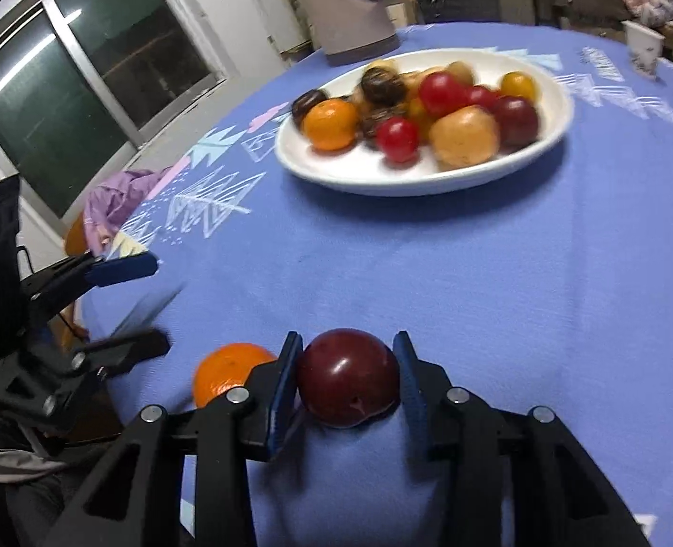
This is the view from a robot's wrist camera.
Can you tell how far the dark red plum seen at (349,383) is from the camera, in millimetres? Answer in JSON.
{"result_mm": 96}
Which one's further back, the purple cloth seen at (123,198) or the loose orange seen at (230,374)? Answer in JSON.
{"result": "purple cloth"}
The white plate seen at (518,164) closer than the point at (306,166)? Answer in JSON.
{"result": true}
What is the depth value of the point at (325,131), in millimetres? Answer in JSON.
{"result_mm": 215}
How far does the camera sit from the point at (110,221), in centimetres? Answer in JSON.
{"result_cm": 73.7}
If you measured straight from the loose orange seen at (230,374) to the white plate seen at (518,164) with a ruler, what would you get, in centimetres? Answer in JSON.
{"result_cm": 17.5}
